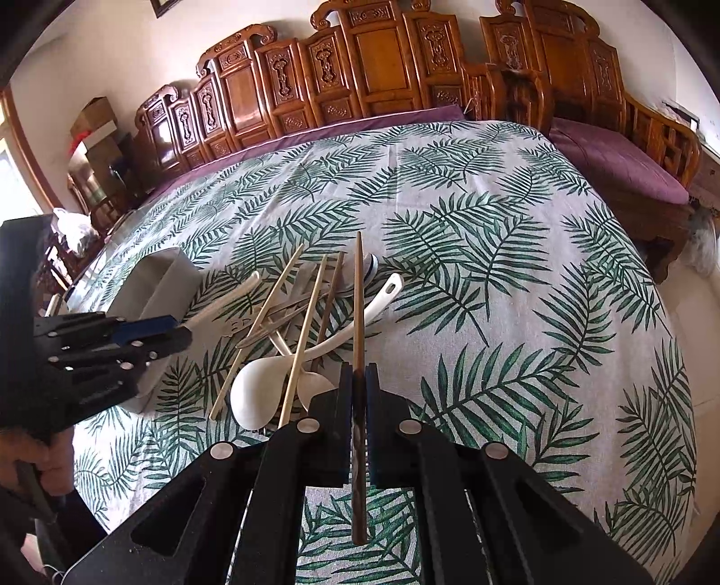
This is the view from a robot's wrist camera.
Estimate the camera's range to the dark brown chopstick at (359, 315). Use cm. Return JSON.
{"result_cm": 16.0}
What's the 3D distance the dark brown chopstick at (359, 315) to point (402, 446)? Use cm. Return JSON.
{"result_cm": 9.4}
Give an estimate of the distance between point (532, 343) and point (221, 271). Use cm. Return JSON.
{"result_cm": 34.7}
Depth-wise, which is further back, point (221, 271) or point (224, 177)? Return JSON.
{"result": "point (224, 177)"}
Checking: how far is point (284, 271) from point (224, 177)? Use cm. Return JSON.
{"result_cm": 50.3}
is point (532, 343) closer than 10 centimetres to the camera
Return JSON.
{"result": false}
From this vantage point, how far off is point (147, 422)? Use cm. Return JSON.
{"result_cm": 20.8}
